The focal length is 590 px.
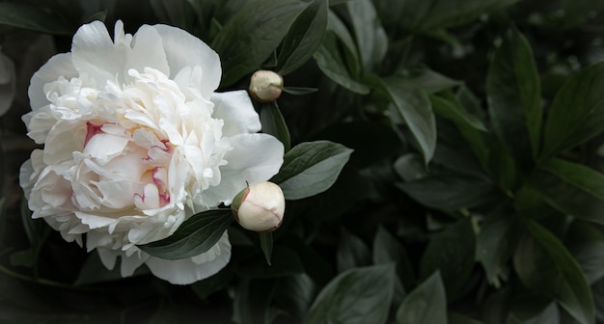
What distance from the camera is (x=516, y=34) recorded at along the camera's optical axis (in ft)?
1.57

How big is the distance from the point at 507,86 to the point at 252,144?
0.28m

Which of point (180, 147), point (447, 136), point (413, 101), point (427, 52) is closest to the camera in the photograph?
point (180, 147)

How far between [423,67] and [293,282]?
0.67 feet

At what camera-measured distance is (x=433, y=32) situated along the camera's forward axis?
1.82 ft

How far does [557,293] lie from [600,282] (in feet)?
0.29

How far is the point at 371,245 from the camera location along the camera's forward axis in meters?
0.54

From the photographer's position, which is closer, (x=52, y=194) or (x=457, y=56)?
(x=52, y=194)

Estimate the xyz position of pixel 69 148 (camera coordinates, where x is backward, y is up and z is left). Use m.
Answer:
(-0.31, 0.01, 0.12)

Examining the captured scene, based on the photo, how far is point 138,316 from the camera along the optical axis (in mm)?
485

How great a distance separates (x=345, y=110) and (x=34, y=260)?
271 mm

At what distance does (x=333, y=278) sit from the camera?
1.64 ft

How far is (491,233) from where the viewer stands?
1.63 feet

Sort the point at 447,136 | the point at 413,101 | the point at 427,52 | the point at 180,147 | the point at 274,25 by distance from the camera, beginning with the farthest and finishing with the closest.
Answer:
the point at 427,52 → the point at 447,136 → the point at 413,101 → the point at 274,25 → the point at 180,147

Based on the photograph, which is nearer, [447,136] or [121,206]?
[121,206]

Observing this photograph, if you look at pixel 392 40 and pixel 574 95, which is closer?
pixel 574 95

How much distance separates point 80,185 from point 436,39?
412 millimetres

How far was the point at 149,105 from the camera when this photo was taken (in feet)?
0.96

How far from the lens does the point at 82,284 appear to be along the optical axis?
1.54 ft

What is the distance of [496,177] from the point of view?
1.68ft

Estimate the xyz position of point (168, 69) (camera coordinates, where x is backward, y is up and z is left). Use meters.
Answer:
(-0.32, 0.05, 0.07)

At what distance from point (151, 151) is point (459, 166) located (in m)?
0.31

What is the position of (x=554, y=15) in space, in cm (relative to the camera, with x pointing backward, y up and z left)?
(-67, 17, -29)
